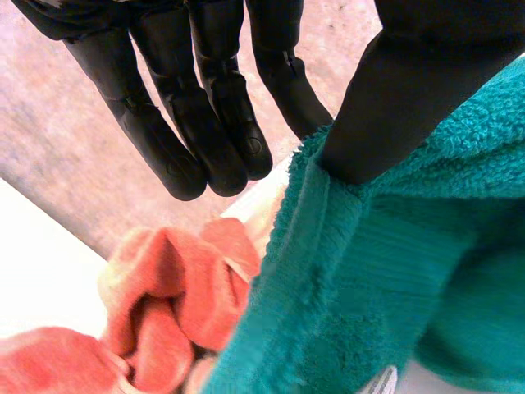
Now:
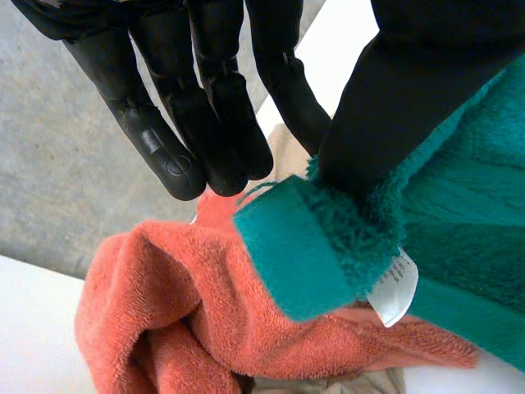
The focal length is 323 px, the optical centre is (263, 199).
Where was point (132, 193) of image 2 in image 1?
[159, 198]
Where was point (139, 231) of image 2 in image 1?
[164, 229]
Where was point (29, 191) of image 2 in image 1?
[85, 173]
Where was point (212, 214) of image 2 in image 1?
[213, 233]
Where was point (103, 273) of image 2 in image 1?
[131, 249]
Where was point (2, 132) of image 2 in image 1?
[84, 126]
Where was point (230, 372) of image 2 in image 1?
[190, 341]
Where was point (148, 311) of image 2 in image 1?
[154, 281]
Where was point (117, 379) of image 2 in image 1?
[123, 315]
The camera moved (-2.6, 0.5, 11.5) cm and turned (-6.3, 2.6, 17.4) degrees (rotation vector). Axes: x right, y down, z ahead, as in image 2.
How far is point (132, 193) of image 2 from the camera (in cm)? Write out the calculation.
Match in image 1: (159, 198)
Lens distortion: small
With the camera's turn undone = (159, 198) rotated by (6.3, -2.6, -17.4) degrees = (142, 197)
Disparity in x = 142 - 132 = 10 px
Pixels from centre = 142 - 263 = -121 px
Depth = (focal length * move right - pixels from centre * move ahead) / disparity = (323 * (-2.6) - (-121) * 11.5) / 10 = (-839.8 - (-1391.5)) / 10 = 551.7 / 10 = 55.2 cm
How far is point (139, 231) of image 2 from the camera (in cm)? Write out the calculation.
Match in image 1: (164, 229)
Lens distortion: small
With the camera's turn undone = (164, 229) rotated by (6.3, -2.6, -17.4) degrees = (157, 225)
Disparity in x = 157 - 139 = 18 px
Pixels from centre = 157 - 263 = -106 px
Depth = (focal length * move right - pixels from centre * move ahead) / disparity = (323 * (-2.6) - (-106) * 11.5) / 18 = (-839.8 - (-1219)) / 18 = 379.2 / 18 = 21.1 cm
